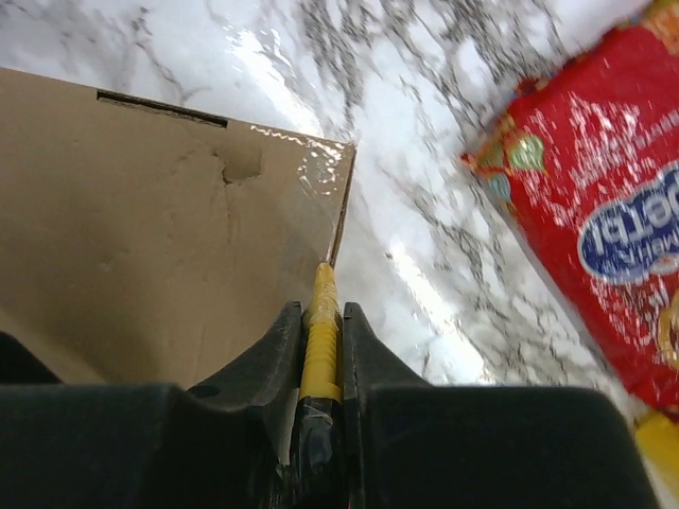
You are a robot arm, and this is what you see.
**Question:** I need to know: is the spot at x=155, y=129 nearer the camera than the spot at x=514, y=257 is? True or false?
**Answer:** true

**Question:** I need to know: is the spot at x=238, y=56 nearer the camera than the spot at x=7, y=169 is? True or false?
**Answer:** false

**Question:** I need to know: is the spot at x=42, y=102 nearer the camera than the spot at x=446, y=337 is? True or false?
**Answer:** true

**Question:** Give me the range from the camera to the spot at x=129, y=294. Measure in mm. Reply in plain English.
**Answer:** Somewhere near 201 millimeters.

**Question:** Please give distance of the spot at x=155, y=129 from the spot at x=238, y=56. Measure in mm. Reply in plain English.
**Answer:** Estimated: 87 millimeters.

